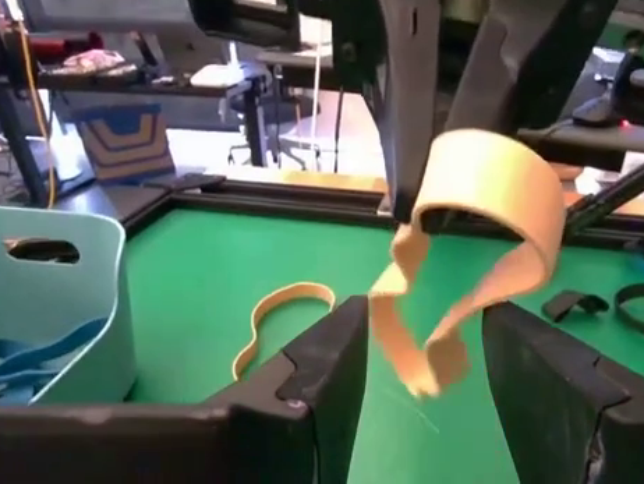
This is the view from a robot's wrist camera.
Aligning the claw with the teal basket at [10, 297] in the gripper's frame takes 29.4 cm left and 10.2 cm down.
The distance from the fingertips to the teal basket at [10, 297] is 37.2 cm.
